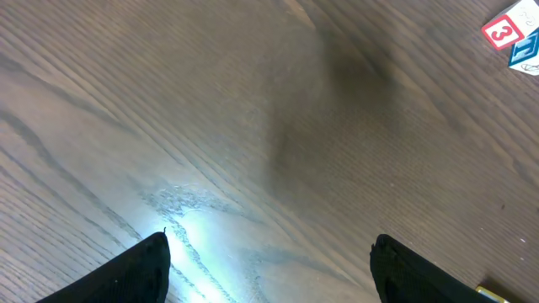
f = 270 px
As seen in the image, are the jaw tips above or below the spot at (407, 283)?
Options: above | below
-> above
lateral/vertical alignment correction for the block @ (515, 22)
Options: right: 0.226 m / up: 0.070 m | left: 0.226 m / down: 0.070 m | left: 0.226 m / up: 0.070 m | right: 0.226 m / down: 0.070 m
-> right: 0.226 m / up: 0.070 m
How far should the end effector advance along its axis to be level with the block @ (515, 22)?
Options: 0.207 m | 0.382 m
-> 0.207 m
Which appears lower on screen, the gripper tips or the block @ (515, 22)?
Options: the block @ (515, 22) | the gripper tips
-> the gripper tips
